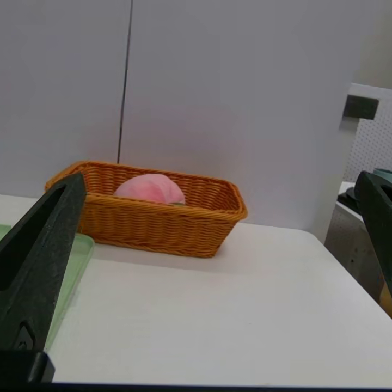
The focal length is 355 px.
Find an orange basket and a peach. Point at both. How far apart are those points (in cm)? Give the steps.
Orange basket: pixel (158, 223), depth ≈ 50.3 cm
Peach: pixel (149, 188), depth ≈ 53.3 cm
Gap in the image plane ≈ 5.3 cm
Depth gap = 53.3 - 50.3 = 3.0 cm
Straight-line distance = √(gap in the image plane² + depth gap²) = √(5.3² + 3.0²) = 6.1 cm
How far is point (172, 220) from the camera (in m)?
0.499
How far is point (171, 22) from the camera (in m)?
0.587
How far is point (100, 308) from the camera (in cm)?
38.7
